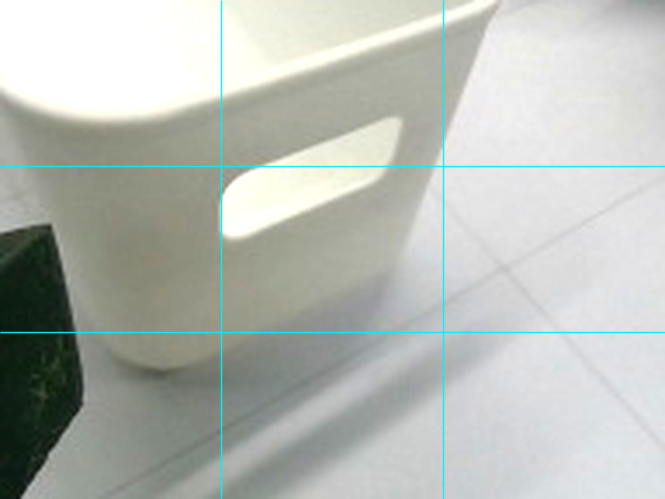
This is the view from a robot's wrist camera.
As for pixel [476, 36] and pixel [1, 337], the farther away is pixel [476, 36].
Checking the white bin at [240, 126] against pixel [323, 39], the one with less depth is the white bin at [240, 126].
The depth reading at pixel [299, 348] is 200 mm.
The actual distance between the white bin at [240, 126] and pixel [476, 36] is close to 49 mm.
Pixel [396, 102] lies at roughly 145 mm from the camera.
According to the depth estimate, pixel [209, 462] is 180 mm from the camera.
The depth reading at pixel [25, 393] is 81 mm.
